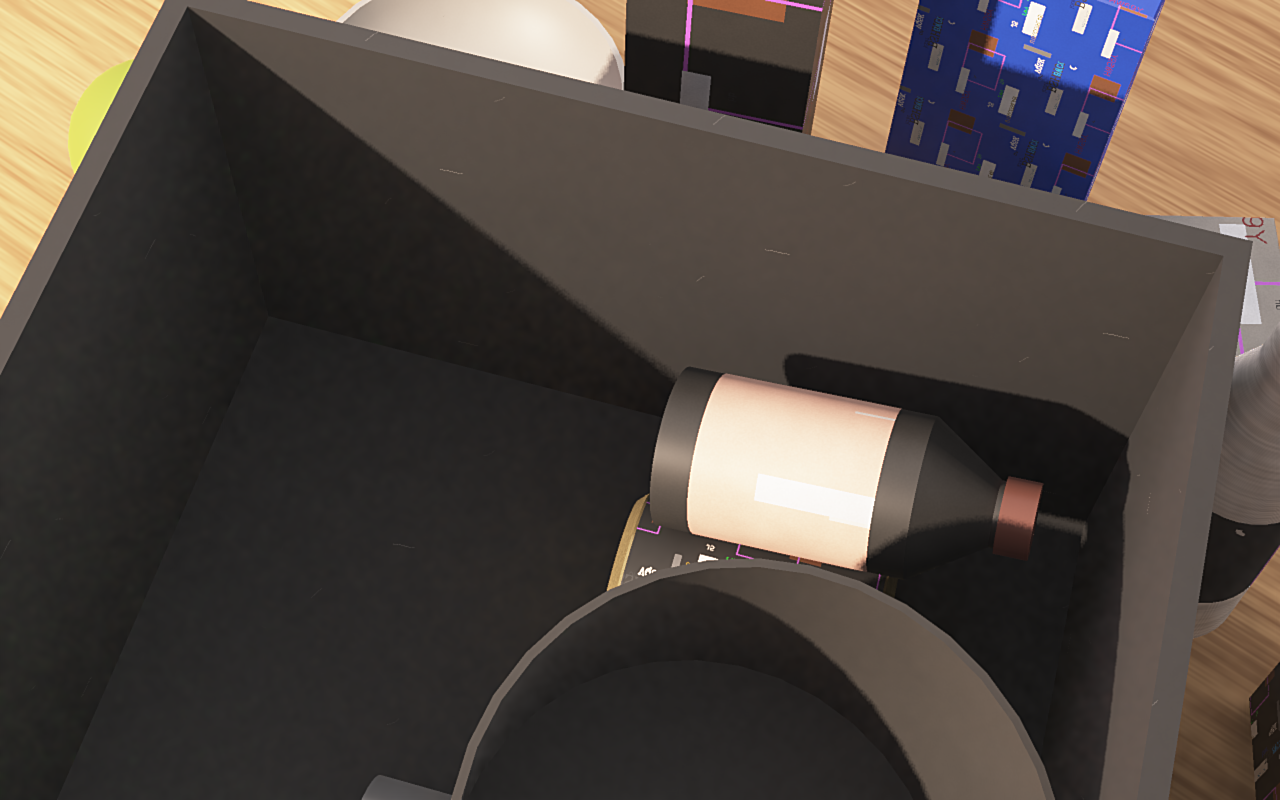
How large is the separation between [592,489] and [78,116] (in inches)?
11.32

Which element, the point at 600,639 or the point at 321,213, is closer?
the point at 600,639

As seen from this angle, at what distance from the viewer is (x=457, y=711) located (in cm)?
82.3

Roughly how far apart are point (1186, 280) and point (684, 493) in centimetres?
19.9

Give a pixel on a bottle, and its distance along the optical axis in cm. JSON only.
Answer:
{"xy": [830, 479], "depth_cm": 73.1}

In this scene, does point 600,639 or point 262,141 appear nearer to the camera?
point 600,639

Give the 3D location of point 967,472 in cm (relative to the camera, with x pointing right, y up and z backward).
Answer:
(12.2, -2.7, -73.5)

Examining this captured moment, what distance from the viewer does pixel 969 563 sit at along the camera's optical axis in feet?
2.828

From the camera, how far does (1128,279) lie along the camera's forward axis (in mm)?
709

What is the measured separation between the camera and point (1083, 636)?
0.785 m

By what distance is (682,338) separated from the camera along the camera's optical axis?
32.65 inches

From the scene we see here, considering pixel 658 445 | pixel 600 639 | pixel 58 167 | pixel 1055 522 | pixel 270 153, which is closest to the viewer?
pixel 600 639

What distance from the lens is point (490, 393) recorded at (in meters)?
0.897

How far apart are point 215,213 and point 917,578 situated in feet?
1.102

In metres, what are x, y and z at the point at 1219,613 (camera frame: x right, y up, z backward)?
(0.244, -0.090, -0.831)

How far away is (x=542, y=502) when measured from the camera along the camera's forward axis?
87.1 centimetres

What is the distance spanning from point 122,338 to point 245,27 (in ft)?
0.412

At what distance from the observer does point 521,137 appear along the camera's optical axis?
2.418 feet
